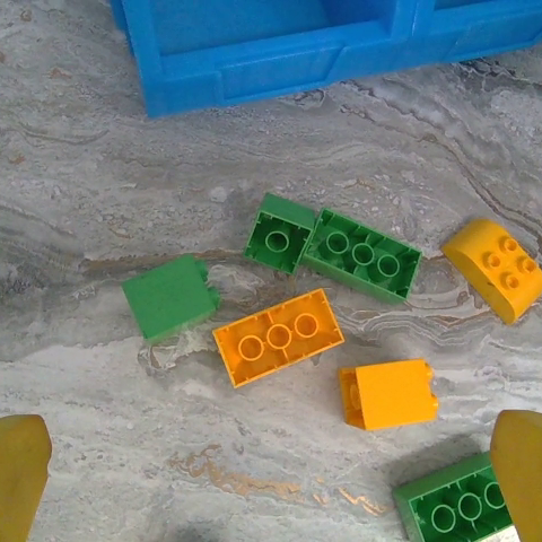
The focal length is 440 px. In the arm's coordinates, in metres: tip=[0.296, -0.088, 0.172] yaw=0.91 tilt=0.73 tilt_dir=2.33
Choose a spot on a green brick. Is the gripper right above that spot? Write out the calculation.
Green brick: at (169, 298)
Going straight down, the gripper lands at: (231, 412)
Offset right in the image ≈ -0.034 m
Offset up in the image ≈ 0.055 m
Image right, in the arm's axes = (cos(yaw), sin(yaw)) = (cos(0.91), sin(0.91)) = (0.614, 0.790)
Image up, in the arm's axes = (-sin(yaw), cos(yaw)) = (-0.790, 0.614)
Move = offset right × image right + offset up × image up = -0.034 × (0.614, 0.790) + 0.055 × (-0.790, 0.614) = (-0.064, 0.007) m
Target = tip + move = (0.296, -0.088) + (-0.064, 0.007) = (0.232, -0.081) m
Distance to move = √((-0.064)² + 0.007²) = 0.064 m
Lined up (within 0.02 m)? 0.064 ≥ 0.02, so no
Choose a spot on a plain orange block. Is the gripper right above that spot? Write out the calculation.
Plain orange block: at (387, 394)
Going straight down, the gripper lands at: (231, 412)
Offset right in the image ≈ 0.078 m
Offset up in the image ≈ 0.009 m
Image right, in the arm's axes = (cos(yaw), sin(yaw)) = (cos(0.91), sin(0.91)) = (0.614, 0.790)
Image up, in the arm's axes = (-sin(yaw), cos(yaw)) = (-0.790, 0.614)
Move = offset right × image right + offset up × image up = 0.078 × (0.614, 0.790) + 0.009 × (-0.790, 0.614) = (0.041, 0.067) m
Target = tip + move = (0.296, -0.088) + (0.041, 0.067) = (0.337, -0.021) m
Distance to move = √(0.041² + 0.067²) = 0.079 m
Lined up (within 0.02 m)? 0.079 ≥ 0.02, so no
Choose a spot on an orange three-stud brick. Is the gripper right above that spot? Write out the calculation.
Orange three-stud brick: at (277, 335)
Going straight down, the gripper lands at: (231, 412)
Offset right in the image ≈ 0.023 m
Offset up in the image ≈ 0.039 m
Image right, in the arm's axes = (cos(yaw), sin(yaw)) = (cos(0.91), sin(0.91)) = (0.614, 0.790)
Image up, in the arm's axes = (-sin(yaw), cos(yaw)) = (-0.790, 0.614)
Move = offset right × image right + offset up × image up = 0.023 × (0.614, 0.790) + 0.039 × (-0.790, 0.614) = (-0.017, 0.042) m
Target = tip + move = (0.296, -0.088) + (-0.017, 0.042) = (0.279, -0.046) m
Distance to move = √((-0.017)² + 0.042²) = 0.045 m
Lined up (within 0.02 m)? 0.045 ≥ 0.02, so no
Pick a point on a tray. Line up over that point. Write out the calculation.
Tray: at (269, 68)
Going straight down, the gripper lands at: (231, 412)
Offset right in the image ≈ 0.014 m
Offset up in the image ≈ 0.179 m
Image right, in the arm's axes = (cos(yaw), sin(yaw)) = (cos(0.91), sin(0.91)) = (0.614, 0.790)
Image up, in the arm's axes = (-sin(yaw), cos(yaw)) = (-0.790, 0.614)
Move = offset right × image right + offset up × image up = 0.014 × (0.614, 0.790) + 0.179 × (-0.790, 0.614) = (-0.133, 0.121) m
Target = tip + move = (0.296, -0.088) + (-0.133, 0.121) = (0.163, 0.033) m
Distance to move = √((-0.133)² + 0.121²) = 0.180 m
Lined up already (within 0.02 m)? 0.180 ≥ 0.02, so no
